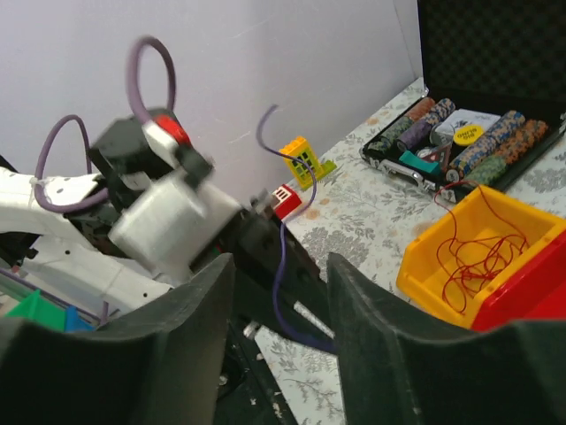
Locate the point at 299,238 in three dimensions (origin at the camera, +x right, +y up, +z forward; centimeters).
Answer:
(3.3, -4.5, 71.0)

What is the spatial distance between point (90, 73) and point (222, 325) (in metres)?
0.699

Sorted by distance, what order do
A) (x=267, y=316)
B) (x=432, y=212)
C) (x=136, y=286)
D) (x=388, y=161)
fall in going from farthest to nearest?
1. (x=388, y=161)
2. (x=432, y=212)
3. (x=136, y=286)
4. (x=267, y=316)

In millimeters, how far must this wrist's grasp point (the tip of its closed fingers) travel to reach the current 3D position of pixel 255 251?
52

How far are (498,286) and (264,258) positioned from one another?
0.310 metres

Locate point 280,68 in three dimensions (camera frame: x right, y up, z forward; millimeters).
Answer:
(-6, 337, 790)

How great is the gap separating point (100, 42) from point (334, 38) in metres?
0.495

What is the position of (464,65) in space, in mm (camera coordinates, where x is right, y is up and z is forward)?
(355, 294, 673)

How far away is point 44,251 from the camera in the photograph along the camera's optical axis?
44.8 centimetres

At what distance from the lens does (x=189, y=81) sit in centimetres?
72.8

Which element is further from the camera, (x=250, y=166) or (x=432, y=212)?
(x=250, y=166)

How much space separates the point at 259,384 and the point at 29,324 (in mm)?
560

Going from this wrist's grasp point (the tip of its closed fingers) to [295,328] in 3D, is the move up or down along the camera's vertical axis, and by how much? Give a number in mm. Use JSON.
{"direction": "down", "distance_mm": 50}

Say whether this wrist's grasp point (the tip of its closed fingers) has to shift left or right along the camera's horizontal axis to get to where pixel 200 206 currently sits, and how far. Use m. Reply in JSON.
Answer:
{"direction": "left", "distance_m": 0.037}

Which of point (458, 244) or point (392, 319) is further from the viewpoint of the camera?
point (458, 244)

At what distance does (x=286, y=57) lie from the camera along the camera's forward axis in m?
0.782

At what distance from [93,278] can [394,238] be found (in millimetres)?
470

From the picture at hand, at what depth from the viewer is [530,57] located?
562 millimetres

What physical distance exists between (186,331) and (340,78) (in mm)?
874

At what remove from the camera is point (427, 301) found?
45.4 centimetres

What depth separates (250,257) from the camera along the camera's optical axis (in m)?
0.201

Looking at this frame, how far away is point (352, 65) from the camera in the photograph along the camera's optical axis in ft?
2.783

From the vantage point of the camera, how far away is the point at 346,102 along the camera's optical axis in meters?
0.892

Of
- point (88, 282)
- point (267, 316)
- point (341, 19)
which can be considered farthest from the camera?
point (341, 19)

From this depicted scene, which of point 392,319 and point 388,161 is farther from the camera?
point 388,161

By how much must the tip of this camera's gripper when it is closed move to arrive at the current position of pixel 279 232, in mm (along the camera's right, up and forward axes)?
(-1, 10, 56)

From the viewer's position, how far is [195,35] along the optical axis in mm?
693
